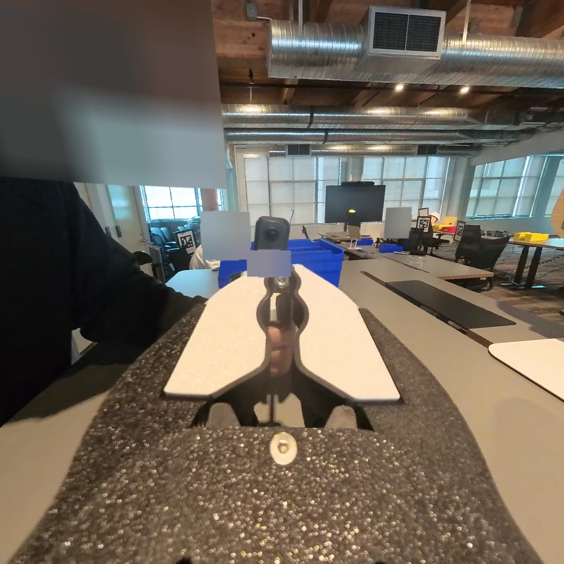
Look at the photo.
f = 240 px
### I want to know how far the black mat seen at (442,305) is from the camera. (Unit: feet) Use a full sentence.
The black mat seen at (442,305) is at a depth of 1.6 ft.

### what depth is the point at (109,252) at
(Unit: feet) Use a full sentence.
Along the camera's viewing axis, the point at (109,252) is 1.2 ft out.

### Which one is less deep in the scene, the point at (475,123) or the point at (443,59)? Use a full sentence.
Between the point at (475,123) and the point at (443,59), the one closer to the camera is the point at (443,59).

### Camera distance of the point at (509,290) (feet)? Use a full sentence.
The point at (509,290) is at a depth of 12.0 ft.

